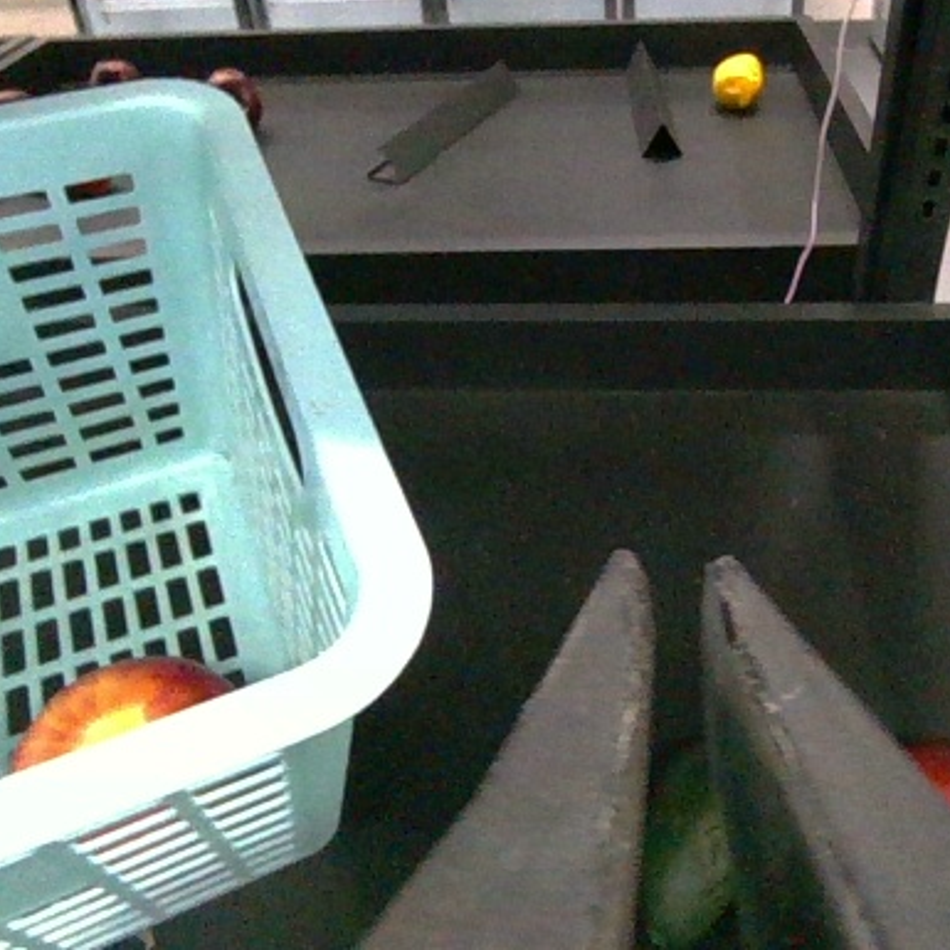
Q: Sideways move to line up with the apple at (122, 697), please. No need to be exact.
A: Something like 17cm to the left.
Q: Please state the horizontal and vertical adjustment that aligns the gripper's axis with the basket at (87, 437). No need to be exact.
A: The gripper should go 25cm to the left and 19cm down.
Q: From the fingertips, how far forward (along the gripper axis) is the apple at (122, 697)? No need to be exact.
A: That'd be 16cm.
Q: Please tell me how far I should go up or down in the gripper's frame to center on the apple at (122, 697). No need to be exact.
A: The up/down move of the end effector in its own frame that lines it up with the apple at (122, 697) is 19cm down.
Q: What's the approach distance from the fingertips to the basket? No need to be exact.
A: Around 30cm forward.
